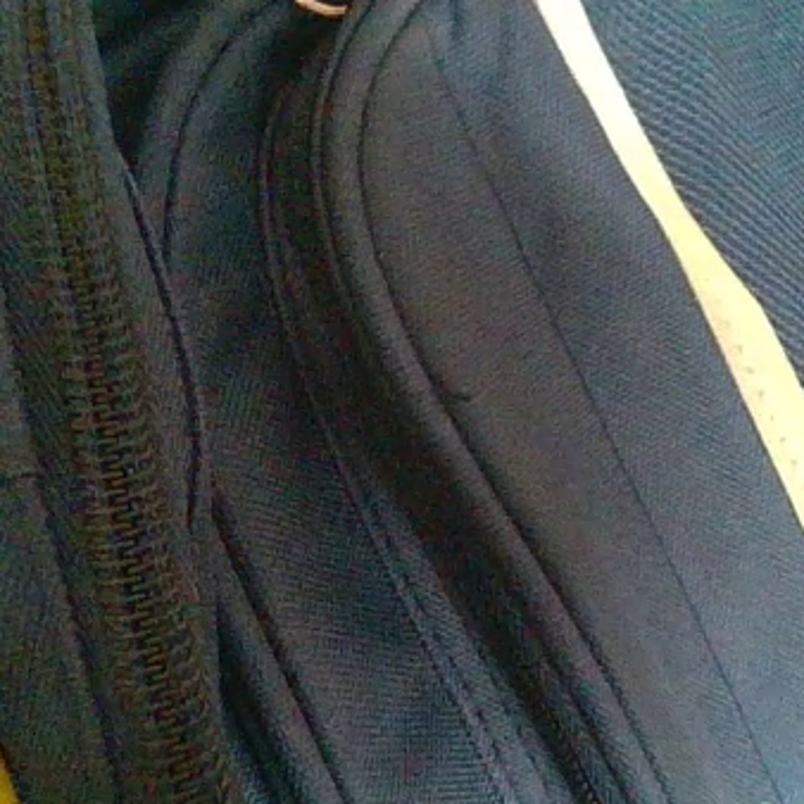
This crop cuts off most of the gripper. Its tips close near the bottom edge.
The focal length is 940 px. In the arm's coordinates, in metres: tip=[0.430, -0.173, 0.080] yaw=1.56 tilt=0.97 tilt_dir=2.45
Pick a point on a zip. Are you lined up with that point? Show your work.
Zip: at (110, 572)
Where the gripper would land if lowered straight down: (329, 778)
Offset right in the picture ≈ -0.034 m
Offset up in the picture ≈ 0.021 m
Picture right, in the arm's axes = (cos(yaw), sin(yaw)) = (cos(1.56), sin(1.56)) = (0.011, 1.000)
Picture up, in the arm's axes = (-sin(yaw), cos(yaw)) = (-1.000, 0.011)
Move = offset right × picture right + offset up × picture up = -0.034 × (0.011, 1.000) + 0.021 × (-1.000, 0.011) = (-0.021, -0.034) m
Goal = tip + move = (0.430, -0.173) + (-0.021, -0.034) = (0.409, -0.207) m
Length of the move = √((-0.021)² + (-0.034)²) = 0.040 m
Lined up (within 0.02 m)? 0.040 ≥ 0.02, so no
